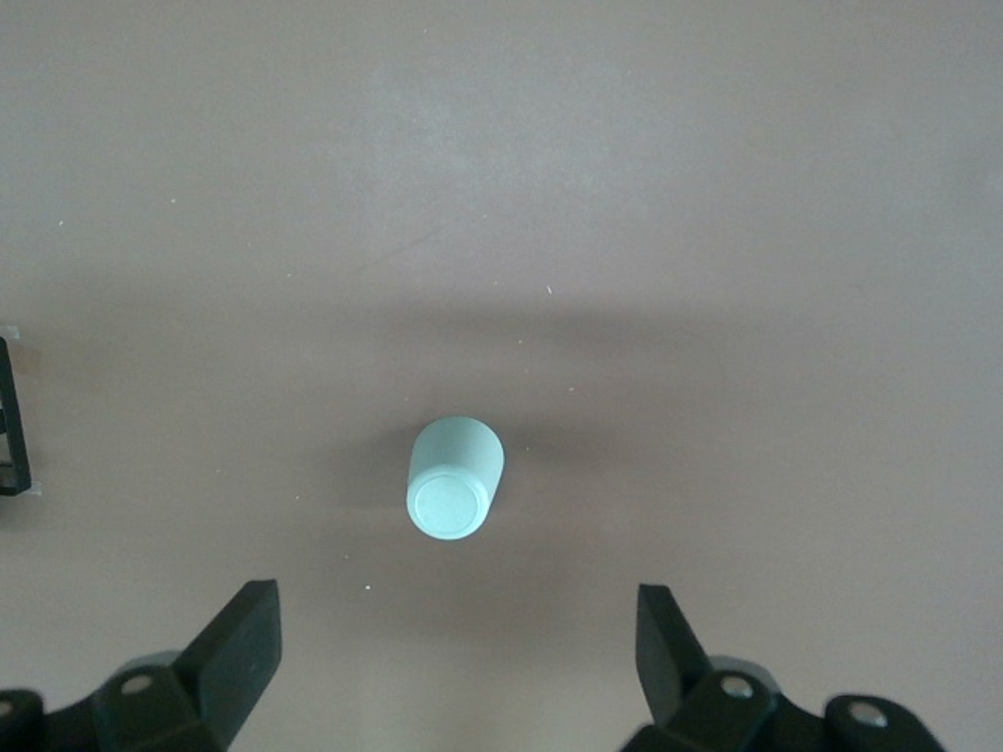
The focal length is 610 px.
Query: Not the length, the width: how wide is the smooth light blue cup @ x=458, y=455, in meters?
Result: It's about 0.062 meters across.
